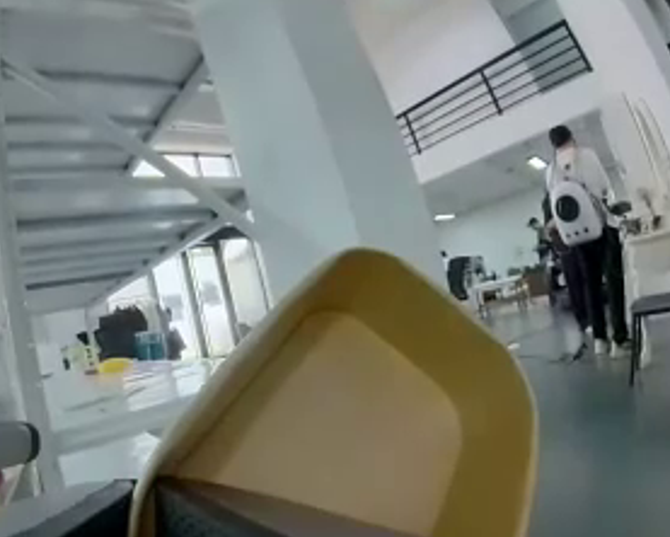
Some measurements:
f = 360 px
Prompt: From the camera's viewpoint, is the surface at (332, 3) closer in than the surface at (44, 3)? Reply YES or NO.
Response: YES

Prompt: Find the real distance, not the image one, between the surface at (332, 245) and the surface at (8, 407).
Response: About 479.6 centimetres

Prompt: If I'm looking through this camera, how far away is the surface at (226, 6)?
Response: About 64.9 centimetres

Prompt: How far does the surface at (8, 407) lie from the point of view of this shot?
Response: About 298.5 centimetres

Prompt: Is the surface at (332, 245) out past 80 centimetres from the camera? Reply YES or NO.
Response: NO

